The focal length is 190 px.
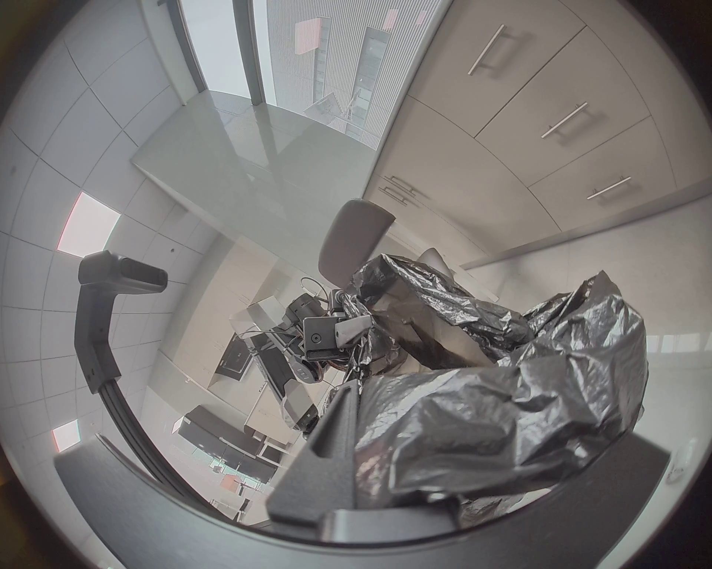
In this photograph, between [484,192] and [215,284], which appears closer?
[484,192]

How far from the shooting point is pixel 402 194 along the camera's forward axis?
30.69 inches

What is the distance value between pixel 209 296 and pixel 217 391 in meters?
1.514

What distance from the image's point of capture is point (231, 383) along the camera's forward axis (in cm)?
246.0

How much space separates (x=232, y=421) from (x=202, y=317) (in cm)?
174.3

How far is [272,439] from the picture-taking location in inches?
88.31

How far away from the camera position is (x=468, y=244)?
83.4 centimetres

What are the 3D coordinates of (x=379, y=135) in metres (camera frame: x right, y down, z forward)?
(0.076, -0.508, 0.552)

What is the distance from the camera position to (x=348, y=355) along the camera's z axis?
0.201 metres

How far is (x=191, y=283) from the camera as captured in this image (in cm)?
245.4

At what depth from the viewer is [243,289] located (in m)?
2.549

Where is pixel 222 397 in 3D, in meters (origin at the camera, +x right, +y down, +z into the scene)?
(-2.134, 1.787, 2.387)

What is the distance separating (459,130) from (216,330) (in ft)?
10.687

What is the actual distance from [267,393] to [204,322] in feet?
4.600

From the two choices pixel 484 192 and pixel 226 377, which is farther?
pixel 226 377

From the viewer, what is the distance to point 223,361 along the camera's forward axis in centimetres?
241.0

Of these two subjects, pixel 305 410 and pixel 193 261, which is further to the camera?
pixel 193 261

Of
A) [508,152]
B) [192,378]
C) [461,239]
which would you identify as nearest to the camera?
[508,152]

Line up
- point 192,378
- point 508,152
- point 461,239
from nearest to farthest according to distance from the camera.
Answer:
point 508,152 → point 461,239 → point 192,378

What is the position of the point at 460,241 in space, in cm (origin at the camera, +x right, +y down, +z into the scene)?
(50.3, -21.0, 85.7)

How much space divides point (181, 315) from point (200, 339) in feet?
1.747

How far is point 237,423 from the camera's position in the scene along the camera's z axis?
2.341 metres

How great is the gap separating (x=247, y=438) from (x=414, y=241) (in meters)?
3.611
